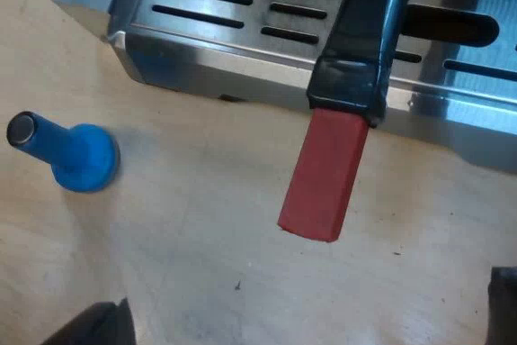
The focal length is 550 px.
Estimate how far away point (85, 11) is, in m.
0.385
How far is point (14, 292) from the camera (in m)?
0.405
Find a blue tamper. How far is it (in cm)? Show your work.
Pixel: (76, 152)
Opposite edges: (8, 142), (119, 165)
Size in the image = √((119 − 8)² + (165 − 142)²) = 113 px
True size ≈ 7.5 cm
Depth = focal length × true size / size in the image = 550 × 7.5 / 113 = 36.5 cm
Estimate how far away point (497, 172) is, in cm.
33.0
